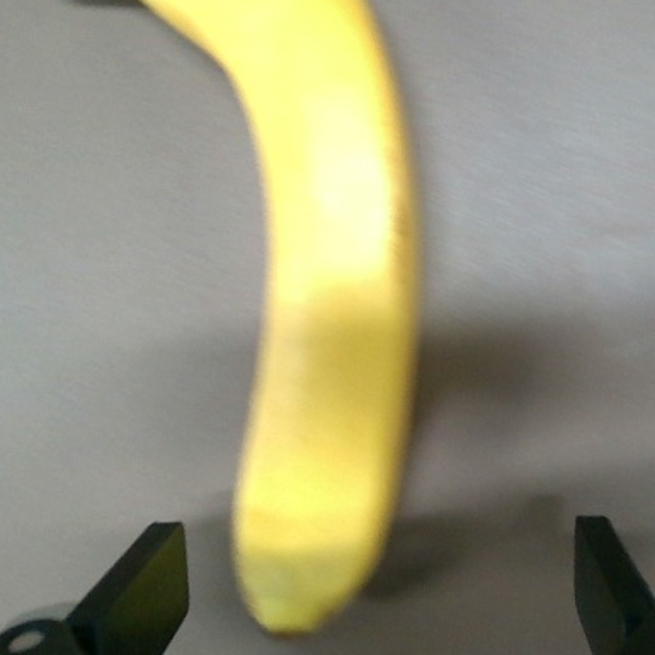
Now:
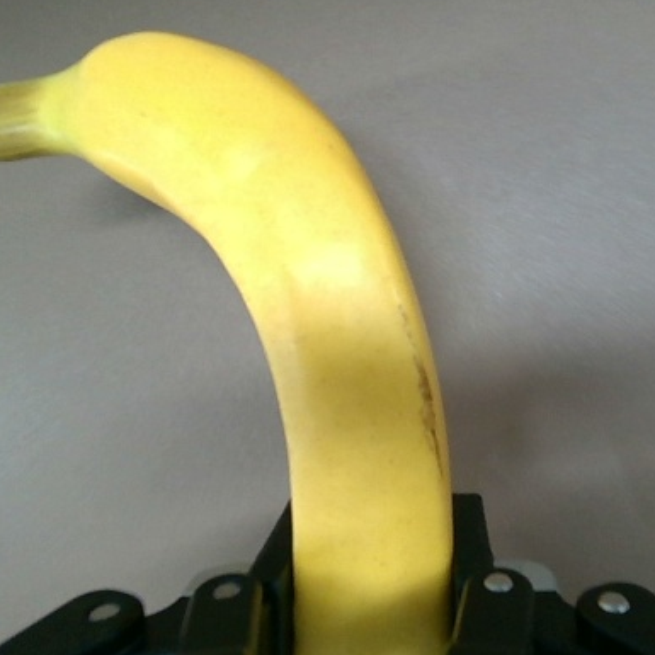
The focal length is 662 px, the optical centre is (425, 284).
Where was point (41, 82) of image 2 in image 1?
moved
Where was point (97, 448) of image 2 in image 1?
[0, 225]
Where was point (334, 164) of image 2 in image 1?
moved
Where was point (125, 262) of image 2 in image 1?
[49, 13]
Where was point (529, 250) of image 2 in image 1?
[518, 39]
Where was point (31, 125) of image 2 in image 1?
moved
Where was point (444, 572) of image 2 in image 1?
moved
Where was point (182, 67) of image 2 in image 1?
moved
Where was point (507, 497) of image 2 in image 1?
[461, 317]
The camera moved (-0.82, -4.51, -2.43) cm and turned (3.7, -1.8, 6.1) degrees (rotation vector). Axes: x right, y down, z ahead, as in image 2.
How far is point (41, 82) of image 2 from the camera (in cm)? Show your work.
In image 1: it moved, so can't triangulate
Depth ~ 14.1 cm
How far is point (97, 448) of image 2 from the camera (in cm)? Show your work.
In image 1: (0, 225)
Lens distortion: small
With the camera's turn undone = (0, 225) rotated by (-3.7, 1.8, -6.1) degrees = (28, 312)
Disparity in y = 312 - 448 = -136 px
Pixels from centre = 312 - 284 = 28 px
Depth = (focal length * move down - pixels from centre * move ahead) / disparity = (662 * (-4.51) - 28 * (-2.43)) / (-136) = (-2985.62 - (-68.04)) / (-136) = -2917.58 / (-136) = 21.5 cm
